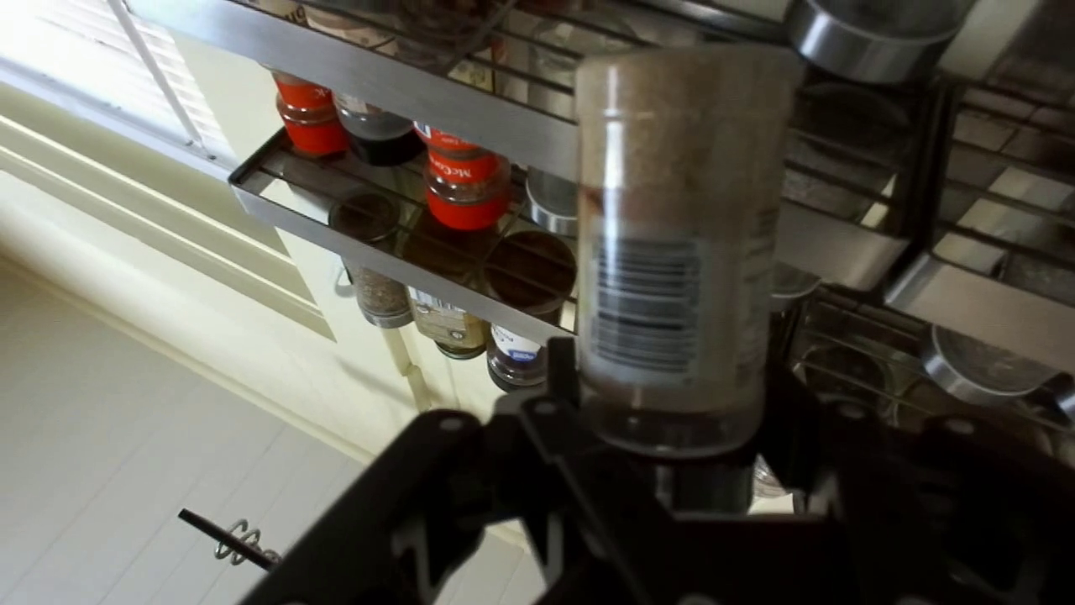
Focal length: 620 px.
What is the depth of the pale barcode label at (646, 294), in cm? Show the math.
Real span ≈ 2.8 cm
Edges: (643, 383), (648, 241)
Span in the image = √((648 - 643)² + (383 - 241)²) = 142 px
Depth = focal length × real span / span in the image = 620 × 2.8 / 142 = 12.2 cm
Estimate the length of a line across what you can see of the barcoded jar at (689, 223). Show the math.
Real span ≈ 7.5 cm
Edges: (689, 48), (689, 457)
Span in the image = 457 - 48 = 409 px
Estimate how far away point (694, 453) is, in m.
0.122
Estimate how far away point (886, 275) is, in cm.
18.6
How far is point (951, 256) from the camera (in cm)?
17.9
